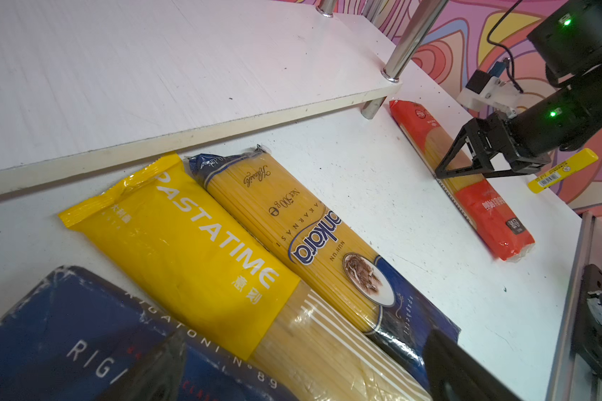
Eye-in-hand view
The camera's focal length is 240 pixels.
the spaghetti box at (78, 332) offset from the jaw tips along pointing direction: 0.8cm
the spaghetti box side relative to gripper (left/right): Left
